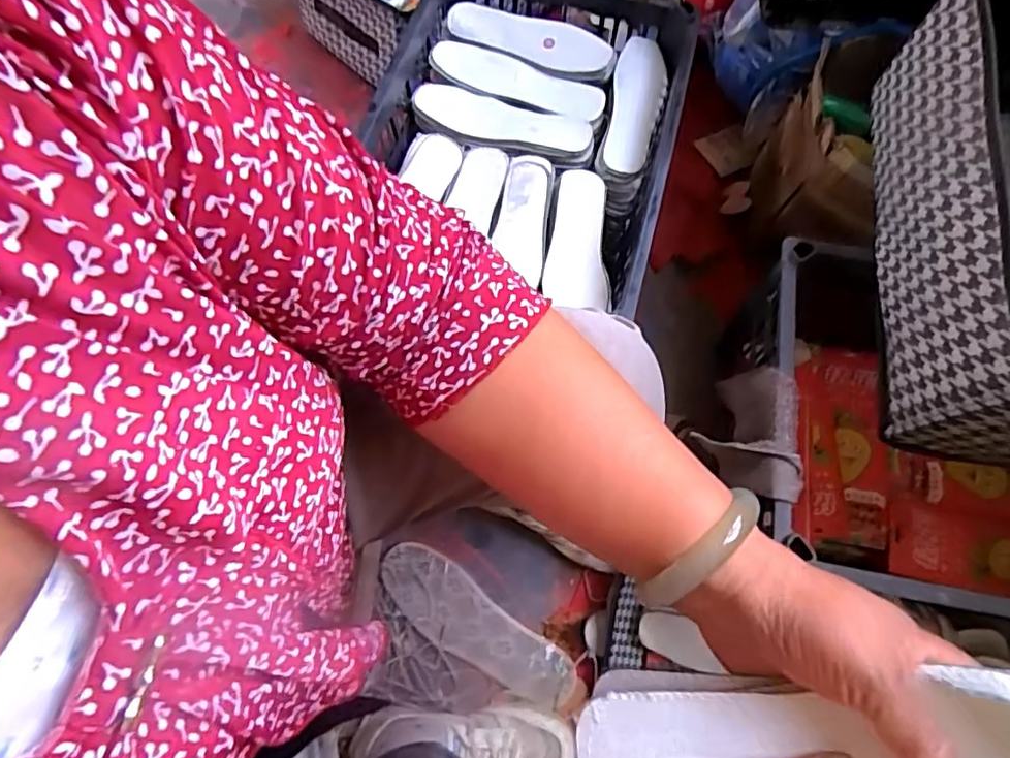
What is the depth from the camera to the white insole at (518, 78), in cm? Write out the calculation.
Edge pixels: (430, 54), (605, 108)
True size across the view: about 23.3 cm
Size in the image = sqrt((605 - 430)^2 + (108 - 54)^2) = 183 px
Focal length: about 610 px
Distance = focal length * true size / size in the image = 610 * 23.3 / 183 = 77.7 cm
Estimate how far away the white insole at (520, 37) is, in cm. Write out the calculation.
Edge pixels: (448, 11), (613, 66)
True size across the view: about 22.3 cm
Size in the image = sqrt((613 - 448)^2 + (66 - 11)^2) = 174 px
Distance = focal length * true size / size in the image = 610 * 22.3 / 174 = 78.2 cm
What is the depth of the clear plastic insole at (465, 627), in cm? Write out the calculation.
Edge pixels: (383, 667), (575, 668)
True size across the view: about 22.5 cm
Size in the image = sqrt((575 - 383)^2 + (668 - 667)^2) = 192 px
Distance = focal length * true size / size in the image = 610 * 22.5 / 192 = 71.5 cm
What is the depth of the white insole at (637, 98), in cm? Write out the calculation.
Edge pixels: (647, 38), (624, 177)
True size across the view: about 17.7 cm
Size in the image = sqrt((647 - 624)^2 + (177 - 38)^2) = 141 px
Distance = focal length * true size / size in the image = 610 * 17.7 / 141 = 76.6 cm
